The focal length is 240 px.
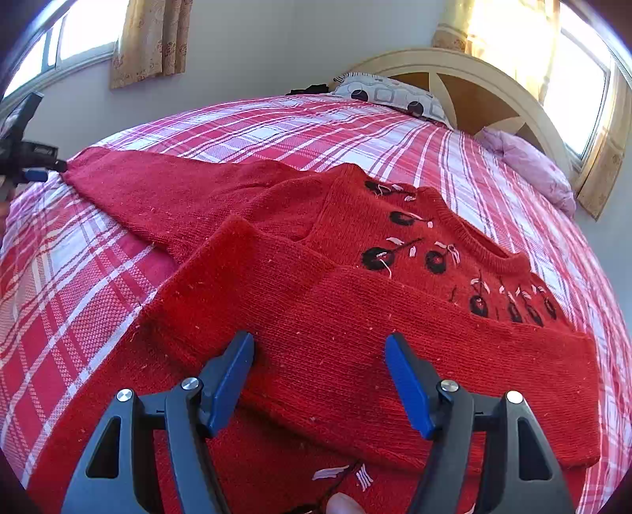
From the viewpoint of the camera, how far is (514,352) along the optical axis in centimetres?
13.2

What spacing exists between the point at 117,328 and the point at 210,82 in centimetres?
159.4

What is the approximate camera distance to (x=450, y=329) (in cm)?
13.5

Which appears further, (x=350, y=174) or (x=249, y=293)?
(x=350, y=174)

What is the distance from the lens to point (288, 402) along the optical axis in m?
0.093

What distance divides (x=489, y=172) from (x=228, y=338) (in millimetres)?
755

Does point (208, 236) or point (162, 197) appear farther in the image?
point (162, 197)

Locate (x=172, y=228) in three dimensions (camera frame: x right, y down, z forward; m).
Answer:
(-0.112, -0.033, 0.159)

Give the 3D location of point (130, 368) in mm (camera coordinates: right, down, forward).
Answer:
(-94, 48, 87)

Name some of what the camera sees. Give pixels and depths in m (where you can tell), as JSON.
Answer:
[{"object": "cream headboard", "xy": [454, 67]}, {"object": "plaid bedspread", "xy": [79, 285]}, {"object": "patterned pillow", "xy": [391, 97], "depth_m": 0.881}, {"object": "red knit sweater", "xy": [395, 245], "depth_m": 0.184}]

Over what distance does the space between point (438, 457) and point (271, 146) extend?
35.8 centimetres

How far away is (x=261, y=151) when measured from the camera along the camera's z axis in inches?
11.31

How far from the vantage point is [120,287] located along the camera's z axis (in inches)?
4.78

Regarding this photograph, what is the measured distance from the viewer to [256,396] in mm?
93

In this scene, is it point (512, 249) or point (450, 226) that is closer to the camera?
point (450, 226)

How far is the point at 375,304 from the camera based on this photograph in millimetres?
135

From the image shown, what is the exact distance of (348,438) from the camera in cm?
8.6

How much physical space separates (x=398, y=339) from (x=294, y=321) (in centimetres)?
5.1
